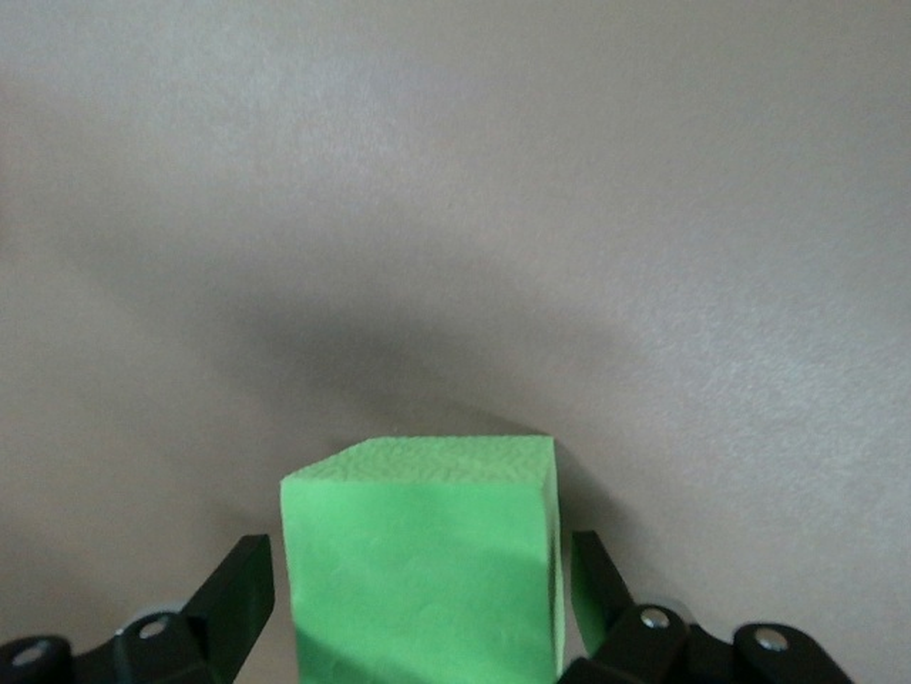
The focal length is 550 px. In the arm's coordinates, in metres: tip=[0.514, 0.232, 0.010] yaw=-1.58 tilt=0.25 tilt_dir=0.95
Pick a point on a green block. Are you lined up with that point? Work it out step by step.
Green block: at (422, 570)
Where the gripper would land: (422, 544)
Error right in the picture ≈ 0.013 m
Error up in the picture ≈ 0.011 m, ignoring height (the point only appears below the landing spot because of the viewpoint)
Picture right, in the arm's axes = (cos(yaw), sin(yaw)) = (cos(-1.58), sin(-1.58)) = (-0.009, -1.000)
Picture up, in the arm's axes = (-sin(yaw), cos(yaw)) = (1.000, -0.009)
Move = error right × picture right + error up × picture up = 0.013 × (-0.009, -1.000) + 0.011 × (1.000, -0.009) = (0.011, -0.013) m
New position = tip + move = (0.514, 0.232) + (0.011, -0.013) = (0.525, 0.219) m
Distance to move = √(0.011² + (-0.013)²) = 0.017 m
Lined up (within 0.02 m)? 0.017 < 0.02, so yes
